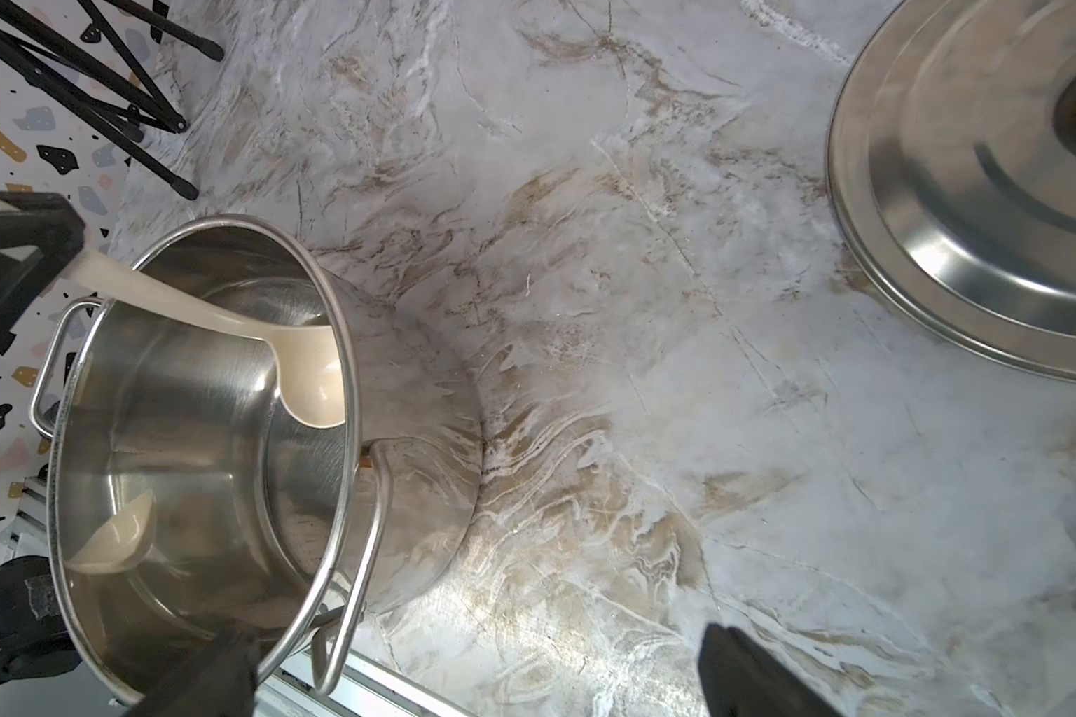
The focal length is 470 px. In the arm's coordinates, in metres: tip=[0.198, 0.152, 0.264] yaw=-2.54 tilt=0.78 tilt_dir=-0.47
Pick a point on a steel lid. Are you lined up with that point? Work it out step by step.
Steel lid: at (1000, 154)
Spot straight below the gripper: (645, 538)
Offset right in the image ≈ 0.201 m
Offset up in the image ≈ 0.201 m
Image right, in the arm's axes = (cos(yaw), sin(yaw)) = (cos(-2.54), sin(-2.54)) = (-0.824, -0.566)
Image up, in the arm's axes = (-sin(yaw), cos(yaw)) = (0.566, -0.824)
Move = offset right × image right + offset up × image up = 0.201 × (-0.824, -0.566) + 0.201 × (0.566, -0.824) = (-0.052, -0.279) m
Goal = tip + move = (0.198, 0.152) + (-0.052, -0.279) = (0.146, -0.127) m
Length of the move = √((-0.052)² + (-0.279)²) = 0.284 m
Lined up (within 0.02 m)? 0.284 ≥ 0.02, so no
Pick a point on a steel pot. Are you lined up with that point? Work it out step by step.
Steel pot: at (300, 516)
Spot straight below the gripper: (645, 538)
Offset right in the image ≈ -0.299 m
Offset up in the image ≈ 0.005 m
Image right, in the arm's axes = (cos(yaw), sin(yaw)) = (cos(-2.54), sin(-2.54)) = (-0.824, -0.566)
Image up, in the arm's axes = (-sin(yaw), cos(yaw)) = (0.566, -0.824)
Move = offset right × image right + offset up × image up = -0.299 × (-0.824, -0.566) + 0.005 × (0.566, -0.824) = (0.249, 0.165) m
Goal = tip + move = (0.198, 0.152) + (0.249, 0.165) = (0.447, 0.317) m
Length of the move = √(0.249² + 0.165²) = 0.299 m
Lined up (within 0.02 m)? 0.299 ≥ 0.02, so no
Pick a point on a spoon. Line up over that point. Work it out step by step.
Spoon: at (305, 349)
Spot straight below the gripper: (645, 538)
Offset right in the image ≈ -0.206 m
Offset up in the image ≈ 0.117 m
Image right, in the arm's axes = (cos(yaw), sin(yaw)) = (cos(-2.54), sin(-2.54)) = (-0.824, -0.566)
Image up, in the arm's axes = (-sin(yaw), cos(yaw)) = (0.566, -0.824)
Move = offset right × image right + offset up × image up = -0.206 × (-0.824, -0.566) + 0.117 × (0.566, -0.824) = (0.236, 0.020) m
Goal = tip + move = (0.198, 0.152) + (0.236, 0.020) = (0.434, 0.172) m
Length of the move = √(0.236² + 0.020²) = 0.237 m
Already lined up (within 0.02 m)? 0.237 ≥ 0.02, so no
